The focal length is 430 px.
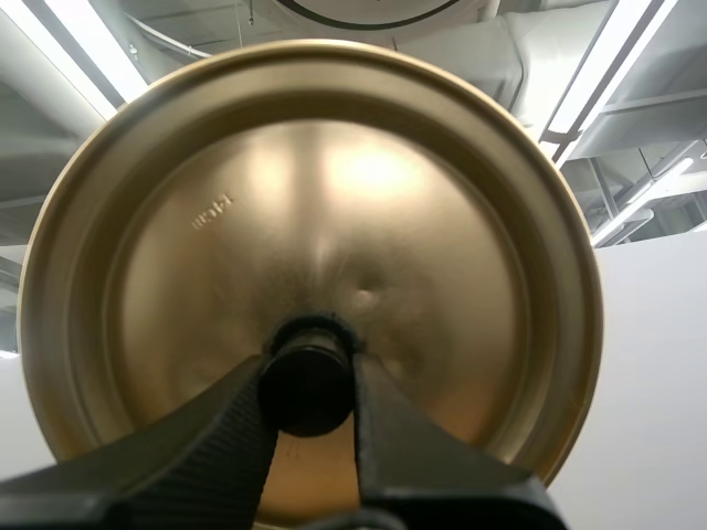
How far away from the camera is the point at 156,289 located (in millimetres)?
143

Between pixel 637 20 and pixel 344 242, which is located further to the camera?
pixel 637 20

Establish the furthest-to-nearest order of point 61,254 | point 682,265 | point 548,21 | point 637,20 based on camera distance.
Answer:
point 548,21 → point 637,20 → point 682,265 → point 61,254

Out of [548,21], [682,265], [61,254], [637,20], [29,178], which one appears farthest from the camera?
[29,178]

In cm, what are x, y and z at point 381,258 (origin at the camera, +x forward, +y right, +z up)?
(14.1, 0.7, 0.2)

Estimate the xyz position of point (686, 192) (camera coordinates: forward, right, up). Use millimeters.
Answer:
(3191, 2441, 537)

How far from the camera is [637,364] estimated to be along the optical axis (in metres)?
0.457

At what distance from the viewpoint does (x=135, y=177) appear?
0.445 feet

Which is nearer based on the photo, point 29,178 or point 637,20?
point 637,20

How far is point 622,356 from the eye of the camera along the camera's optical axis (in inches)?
18.12

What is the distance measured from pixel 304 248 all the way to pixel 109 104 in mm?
1246

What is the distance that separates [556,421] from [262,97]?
141 mm

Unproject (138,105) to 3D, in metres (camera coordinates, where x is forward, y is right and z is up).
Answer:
(0.130, -0.068, 0.049)

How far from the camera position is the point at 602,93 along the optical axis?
1707mm

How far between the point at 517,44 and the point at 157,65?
1.398 meters

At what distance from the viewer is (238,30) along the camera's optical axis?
1.890 m

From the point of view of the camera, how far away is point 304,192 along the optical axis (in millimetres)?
139

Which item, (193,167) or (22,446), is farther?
(22,446)

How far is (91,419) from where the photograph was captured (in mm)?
138

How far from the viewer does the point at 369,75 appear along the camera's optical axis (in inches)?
5.21

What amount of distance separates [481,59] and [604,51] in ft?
1.455

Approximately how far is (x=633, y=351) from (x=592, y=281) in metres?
0.402

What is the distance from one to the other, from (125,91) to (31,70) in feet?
2.128
